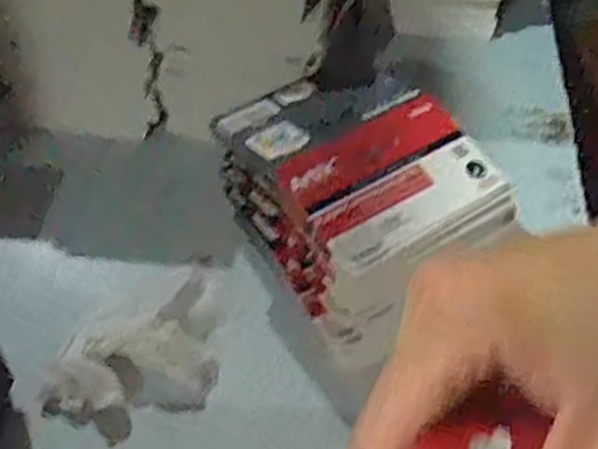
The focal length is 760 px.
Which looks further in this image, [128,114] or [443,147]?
[128,114]

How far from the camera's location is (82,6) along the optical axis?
0.46m

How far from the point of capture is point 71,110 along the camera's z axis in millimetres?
502

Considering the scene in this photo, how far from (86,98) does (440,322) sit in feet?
1.21

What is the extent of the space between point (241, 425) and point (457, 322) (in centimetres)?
22.3

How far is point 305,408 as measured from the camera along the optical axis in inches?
15.46

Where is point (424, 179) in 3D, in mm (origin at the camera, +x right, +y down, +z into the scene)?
(62, -23, 383)

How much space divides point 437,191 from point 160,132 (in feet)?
0.69

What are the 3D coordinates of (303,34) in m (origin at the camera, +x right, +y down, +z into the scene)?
(0.003, -0.115, 0.462)

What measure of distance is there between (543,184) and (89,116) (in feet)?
0.99

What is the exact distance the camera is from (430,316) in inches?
7.62

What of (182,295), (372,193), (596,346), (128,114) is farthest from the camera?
(128,114)

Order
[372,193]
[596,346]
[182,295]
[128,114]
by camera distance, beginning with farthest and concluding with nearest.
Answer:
1. [128,114]
2. [182,295]
3. [372,193]
4. [596,346]

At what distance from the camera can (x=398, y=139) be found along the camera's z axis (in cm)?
39.5

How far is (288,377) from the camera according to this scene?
0.40 m

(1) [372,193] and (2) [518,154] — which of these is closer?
(1) [372,193]

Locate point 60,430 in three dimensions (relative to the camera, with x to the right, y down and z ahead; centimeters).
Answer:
(-12.1, 10.5, 37.5)

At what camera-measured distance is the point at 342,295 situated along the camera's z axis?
38.1 cm

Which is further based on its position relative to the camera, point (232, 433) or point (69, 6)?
point (69, 6)

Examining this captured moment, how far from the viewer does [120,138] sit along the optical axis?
51.1cm

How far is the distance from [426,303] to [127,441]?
23.5 centimetres

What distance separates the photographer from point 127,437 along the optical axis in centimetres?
37.9

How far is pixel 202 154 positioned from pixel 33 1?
5.71 inches
